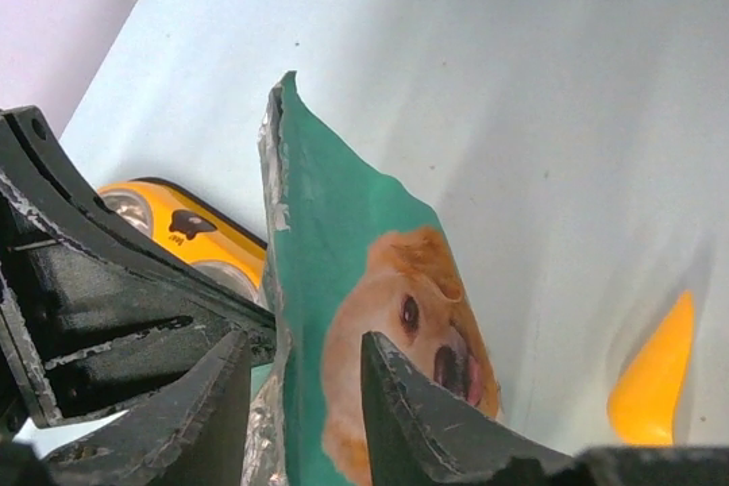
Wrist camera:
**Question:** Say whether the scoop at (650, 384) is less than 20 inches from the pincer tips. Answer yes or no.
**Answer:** Yes.

